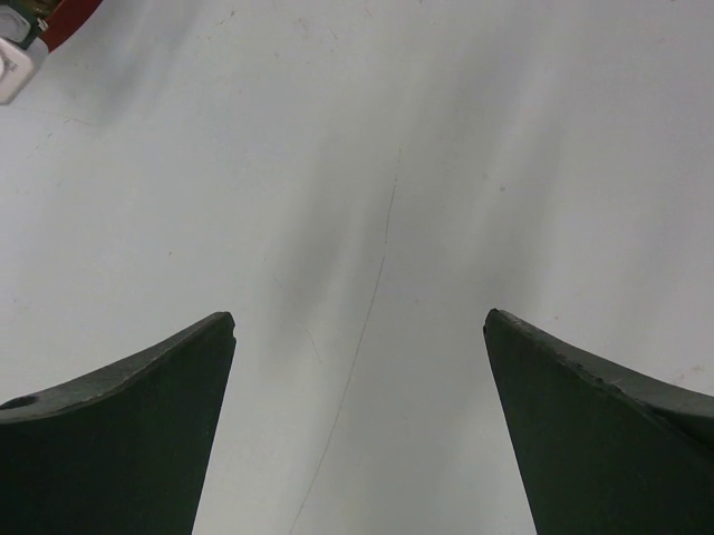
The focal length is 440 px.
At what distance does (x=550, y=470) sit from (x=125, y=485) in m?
0.091

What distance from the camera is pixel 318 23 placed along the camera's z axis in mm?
321

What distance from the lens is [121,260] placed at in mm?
331

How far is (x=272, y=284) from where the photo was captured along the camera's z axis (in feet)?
0.969

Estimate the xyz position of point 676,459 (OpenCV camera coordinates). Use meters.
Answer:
(0.044, 0.027, 0.059)

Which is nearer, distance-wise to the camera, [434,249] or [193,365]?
[193,365]

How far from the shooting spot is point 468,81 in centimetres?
28.2

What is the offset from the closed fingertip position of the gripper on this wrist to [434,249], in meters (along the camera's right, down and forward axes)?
(0.049, -0.026, 0.121)

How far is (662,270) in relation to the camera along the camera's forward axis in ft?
0.768

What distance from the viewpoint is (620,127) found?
252 millimetres

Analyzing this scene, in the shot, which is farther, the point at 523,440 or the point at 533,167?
the point at 533,167

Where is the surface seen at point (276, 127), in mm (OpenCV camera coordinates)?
(-58, -98, 315)

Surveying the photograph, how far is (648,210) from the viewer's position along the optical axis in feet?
0.790

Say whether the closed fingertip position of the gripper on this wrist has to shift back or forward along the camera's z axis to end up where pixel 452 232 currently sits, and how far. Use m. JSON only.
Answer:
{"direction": "forward", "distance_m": 0.119}

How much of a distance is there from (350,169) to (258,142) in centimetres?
7.5

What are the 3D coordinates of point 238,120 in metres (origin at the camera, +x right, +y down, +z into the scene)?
(-0.087, -0.105, 0.325)

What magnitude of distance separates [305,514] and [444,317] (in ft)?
0.486

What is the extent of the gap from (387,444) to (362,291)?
93mm

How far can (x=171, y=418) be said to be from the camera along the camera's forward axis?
0.337ft

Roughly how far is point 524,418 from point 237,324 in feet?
0.727

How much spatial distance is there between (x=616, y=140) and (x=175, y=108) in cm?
31.0

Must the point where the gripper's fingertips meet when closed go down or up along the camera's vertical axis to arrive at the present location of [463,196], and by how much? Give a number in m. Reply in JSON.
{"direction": "up", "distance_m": 0.058}

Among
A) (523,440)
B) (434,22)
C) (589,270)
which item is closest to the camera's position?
(523,440)

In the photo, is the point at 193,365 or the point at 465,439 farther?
the point at 465,439

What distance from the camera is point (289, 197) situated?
30.3cm

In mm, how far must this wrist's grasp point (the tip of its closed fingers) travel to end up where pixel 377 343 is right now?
126

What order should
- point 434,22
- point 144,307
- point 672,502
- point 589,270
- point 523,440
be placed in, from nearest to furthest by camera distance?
point 672,502 → point 523,440 → point 589,270 → point 434,22 → point 144,307
